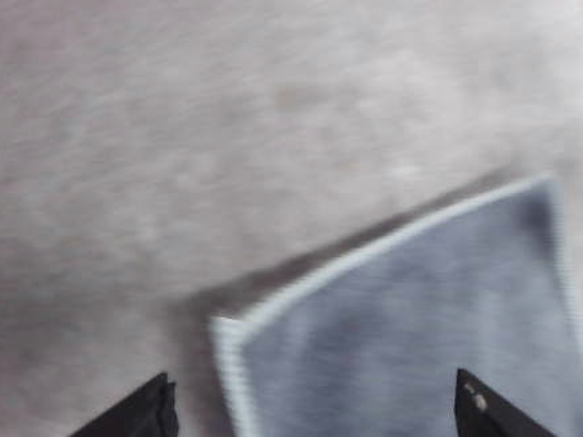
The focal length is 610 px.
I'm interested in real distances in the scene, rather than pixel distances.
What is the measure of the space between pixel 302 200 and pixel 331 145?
0.032 metres

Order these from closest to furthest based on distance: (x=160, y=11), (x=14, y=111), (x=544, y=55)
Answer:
(x=14, y=111) → (x=160, y=11) → (x=544, y=55)

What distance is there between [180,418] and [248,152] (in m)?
0.095

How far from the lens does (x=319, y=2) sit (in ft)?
0.885

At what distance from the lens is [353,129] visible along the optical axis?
26.2 centimetres

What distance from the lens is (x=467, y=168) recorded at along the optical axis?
0.313m

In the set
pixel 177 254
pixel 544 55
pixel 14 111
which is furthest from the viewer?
pixel 544 55

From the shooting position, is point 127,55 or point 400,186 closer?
point 127,55

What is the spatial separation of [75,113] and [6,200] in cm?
3.4

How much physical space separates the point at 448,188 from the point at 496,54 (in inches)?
4.54

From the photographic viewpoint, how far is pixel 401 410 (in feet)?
0.769

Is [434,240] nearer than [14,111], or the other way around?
[14,111]

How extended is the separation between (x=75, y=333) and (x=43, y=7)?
3.79 inches

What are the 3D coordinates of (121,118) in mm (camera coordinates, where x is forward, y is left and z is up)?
(193, 53, 31)

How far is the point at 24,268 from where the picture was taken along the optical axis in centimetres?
16.3

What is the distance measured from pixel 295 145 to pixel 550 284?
7.08 inches

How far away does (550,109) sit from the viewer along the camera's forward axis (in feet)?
1.296

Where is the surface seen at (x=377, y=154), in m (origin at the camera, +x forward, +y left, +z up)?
(0.269, -0.038, 0.028)

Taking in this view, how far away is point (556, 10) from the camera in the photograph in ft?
1.450

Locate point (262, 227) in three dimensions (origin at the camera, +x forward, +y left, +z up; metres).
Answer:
(0.218, 0.011, -0.003)

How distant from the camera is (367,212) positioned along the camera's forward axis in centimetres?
25.6

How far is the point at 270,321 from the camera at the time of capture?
0.643 ft
